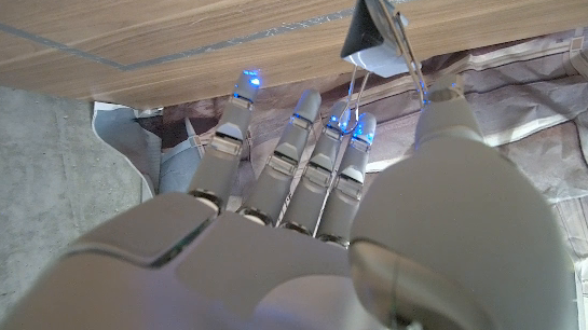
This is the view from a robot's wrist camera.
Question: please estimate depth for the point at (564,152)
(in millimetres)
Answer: The point at (564,152) sits about 463 millimetres away.

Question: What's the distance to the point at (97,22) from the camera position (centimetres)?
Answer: Roughly 30.2 centimetres from the viewpoint.

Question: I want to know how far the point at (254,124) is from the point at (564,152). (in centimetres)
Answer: I'd say 69.6 centimetres.

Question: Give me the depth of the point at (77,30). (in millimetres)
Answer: It's about 317 millimetres away.

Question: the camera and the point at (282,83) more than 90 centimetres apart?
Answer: Nope.

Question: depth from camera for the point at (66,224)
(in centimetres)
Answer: Approximately 54.1 centimetres.

